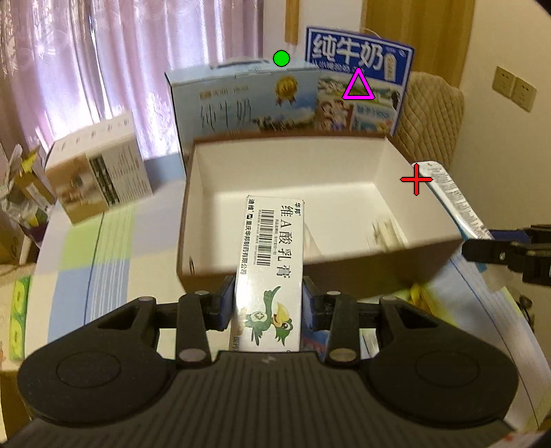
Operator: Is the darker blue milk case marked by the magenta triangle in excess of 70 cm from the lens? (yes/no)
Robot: No
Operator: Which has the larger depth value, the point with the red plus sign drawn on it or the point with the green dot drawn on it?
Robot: The point with the green dot drawn on it is further away.
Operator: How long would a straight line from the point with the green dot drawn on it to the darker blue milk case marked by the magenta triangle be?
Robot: Best guess: 16.7 cm.
